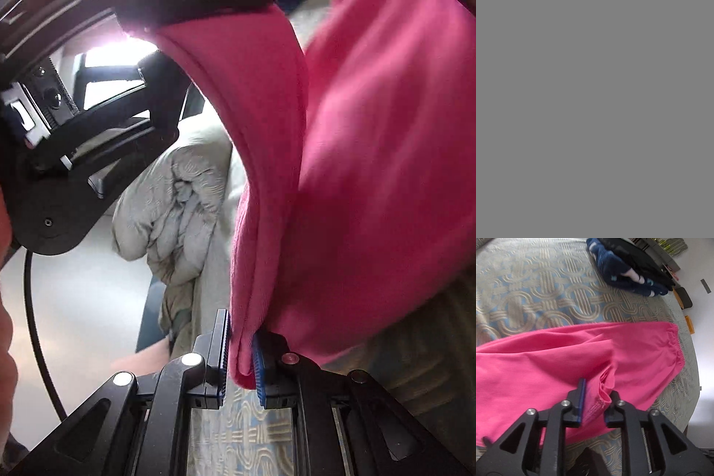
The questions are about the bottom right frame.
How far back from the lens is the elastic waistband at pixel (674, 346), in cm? 29.0 centimetres
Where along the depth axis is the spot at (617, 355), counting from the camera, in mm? 198 millimetres
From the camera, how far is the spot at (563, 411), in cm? 7.1 centimetres
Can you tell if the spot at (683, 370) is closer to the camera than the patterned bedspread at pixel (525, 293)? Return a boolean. False
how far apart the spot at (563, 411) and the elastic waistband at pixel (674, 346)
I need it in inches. 14.0 inches
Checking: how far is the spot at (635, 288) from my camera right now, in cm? 25.7 centimetres
